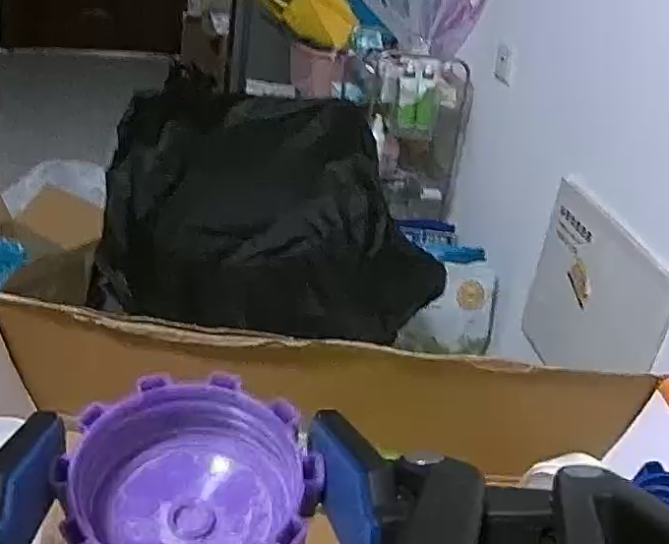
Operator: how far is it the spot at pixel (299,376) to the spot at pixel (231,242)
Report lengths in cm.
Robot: Around 100.7 cm, point to point.
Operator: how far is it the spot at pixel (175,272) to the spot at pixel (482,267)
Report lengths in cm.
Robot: Around 70.6 cm, point to point.
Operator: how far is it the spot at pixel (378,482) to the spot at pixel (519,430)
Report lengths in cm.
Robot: Around 23.8 cm, point to point.
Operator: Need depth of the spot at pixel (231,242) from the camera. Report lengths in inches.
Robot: About 51.3 in from the camera.
